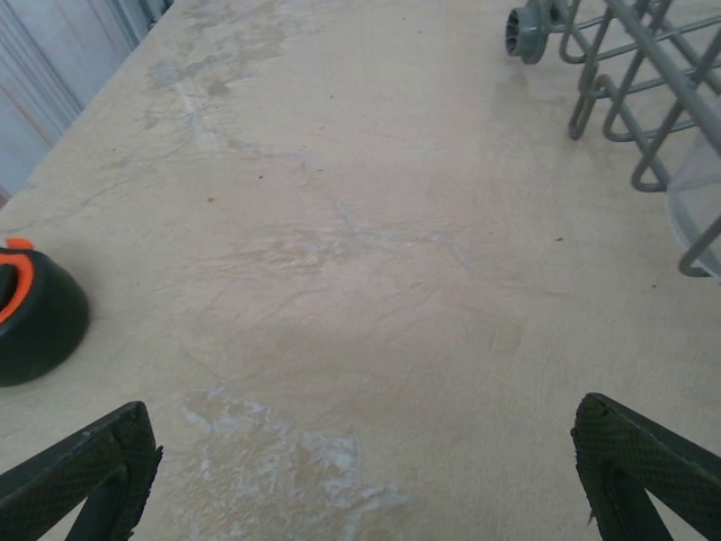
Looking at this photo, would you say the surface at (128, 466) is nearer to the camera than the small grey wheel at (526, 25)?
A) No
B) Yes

B

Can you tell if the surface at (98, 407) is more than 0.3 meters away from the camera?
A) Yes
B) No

B

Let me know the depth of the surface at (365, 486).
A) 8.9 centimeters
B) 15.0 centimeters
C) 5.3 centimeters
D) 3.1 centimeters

B

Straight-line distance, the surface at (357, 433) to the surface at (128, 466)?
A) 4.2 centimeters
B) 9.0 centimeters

B

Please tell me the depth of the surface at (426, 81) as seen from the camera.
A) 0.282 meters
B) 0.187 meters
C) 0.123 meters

A

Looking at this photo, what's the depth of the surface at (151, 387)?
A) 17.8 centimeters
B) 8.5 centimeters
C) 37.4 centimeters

A

